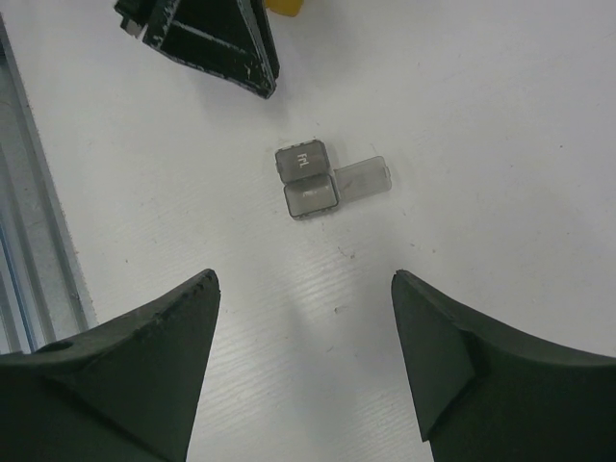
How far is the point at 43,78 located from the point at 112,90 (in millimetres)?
74

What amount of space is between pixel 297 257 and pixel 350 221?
0.051m

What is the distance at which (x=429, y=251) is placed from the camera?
289 mm

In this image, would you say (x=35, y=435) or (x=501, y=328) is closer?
(x=35, y=435)

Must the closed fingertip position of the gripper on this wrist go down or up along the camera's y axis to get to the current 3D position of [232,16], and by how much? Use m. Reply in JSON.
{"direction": "up", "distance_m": 0.147}

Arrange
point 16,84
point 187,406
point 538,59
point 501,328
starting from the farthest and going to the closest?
1. point 16,84
2. point 538,59
3. point 187,406
4. point 501,328

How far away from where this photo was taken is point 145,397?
0.276 ft

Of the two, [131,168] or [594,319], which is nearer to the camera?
[594,319]

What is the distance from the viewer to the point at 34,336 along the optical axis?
0.313 m

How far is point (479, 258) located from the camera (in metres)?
0.284

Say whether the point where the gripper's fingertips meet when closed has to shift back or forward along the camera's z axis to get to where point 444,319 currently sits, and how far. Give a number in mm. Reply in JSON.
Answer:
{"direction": "back", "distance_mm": 54}

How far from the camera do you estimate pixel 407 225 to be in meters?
0.294

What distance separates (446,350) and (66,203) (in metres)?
0.347

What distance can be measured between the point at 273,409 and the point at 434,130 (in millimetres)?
254

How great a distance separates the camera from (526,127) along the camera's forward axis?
0.299 metres

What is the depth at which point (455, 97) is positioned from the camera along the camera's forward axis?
1.017 ft

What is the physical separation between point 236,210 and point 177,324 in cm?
21.4

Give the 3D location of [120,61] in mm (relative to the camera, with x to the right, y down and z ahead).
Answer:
(-179, -163, 351)

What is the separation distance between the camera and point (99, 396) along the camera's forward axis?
0.065 m

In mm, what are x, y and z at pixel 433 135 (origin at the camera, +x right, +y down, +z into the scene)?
(102, -81, 306)

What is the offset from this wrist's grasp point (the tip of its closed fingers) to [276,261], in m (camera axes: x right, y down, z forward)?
(-0.025, 0.004, 0.151)

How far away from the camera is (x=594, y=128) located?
11.55 inches

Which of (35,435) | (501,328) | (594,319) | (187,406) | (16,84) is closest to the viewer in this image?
(35,435)

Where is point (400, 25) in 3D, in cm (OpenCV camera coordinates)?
(8.1, -18.4, 32.8)

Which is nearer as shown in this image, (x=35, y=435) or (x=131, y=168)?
(x=35, y=435)

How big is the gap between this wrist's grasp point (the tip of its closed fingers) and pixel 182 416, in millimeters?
65

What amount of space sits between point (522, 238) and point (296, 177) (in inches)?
7.00
